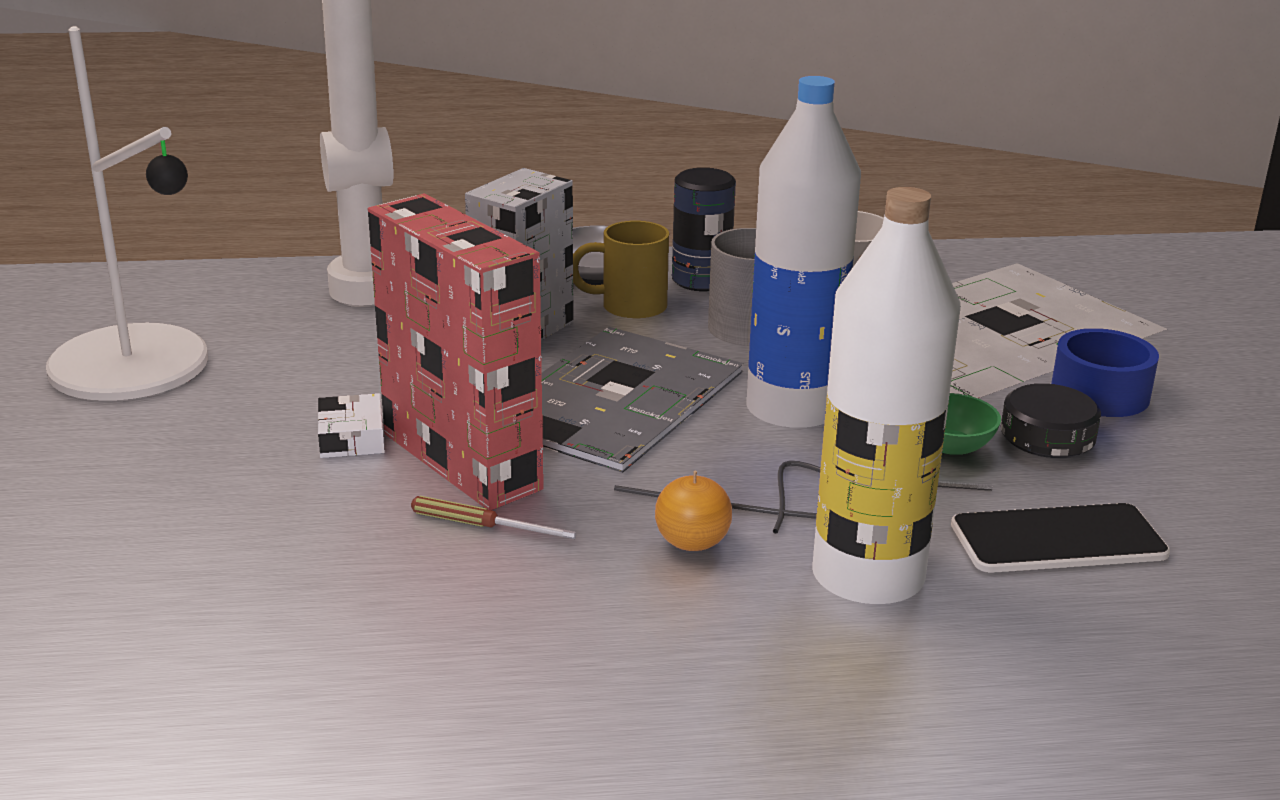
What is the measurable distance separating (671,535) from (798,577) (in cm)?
10.4

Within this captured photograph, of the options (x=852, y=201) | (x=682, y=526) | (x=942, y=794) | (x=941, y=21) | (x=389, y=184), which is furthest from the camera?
(x=941, y=21)

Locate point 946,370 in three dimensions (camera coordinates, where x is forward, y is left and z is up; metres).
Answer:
(1.053, -0.216, 0.021)

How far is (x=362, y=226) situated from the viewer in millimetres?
1555

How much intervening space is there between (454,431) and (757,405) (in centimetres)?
29.8

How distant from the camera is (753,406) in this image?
1384 mm

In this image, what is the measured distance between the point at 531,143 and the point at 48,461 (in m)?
3.379

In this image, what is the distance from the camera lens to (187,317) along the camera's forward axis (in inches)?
61.19

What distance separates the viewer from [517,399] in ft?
3.955

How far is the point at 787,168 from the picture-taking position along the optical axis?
126.4 centimetres

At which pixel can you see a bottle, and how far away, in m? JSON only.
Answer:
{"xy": [886, 410], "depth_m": 1.050}

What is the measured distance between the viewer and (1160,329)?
5.139 ft

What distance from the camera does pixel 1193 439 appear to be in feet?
4.461

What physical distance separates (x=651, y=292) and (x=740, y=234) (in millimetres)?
110

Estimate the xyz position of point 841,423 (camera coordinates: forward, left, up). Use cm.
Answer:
(107.5, -14.5, -1.7)

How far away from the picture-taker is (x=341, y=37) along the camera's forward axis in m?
1.448

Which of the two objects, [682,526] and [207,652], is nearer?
[207,652]

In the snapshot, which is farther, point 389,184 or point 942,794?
point 389,184
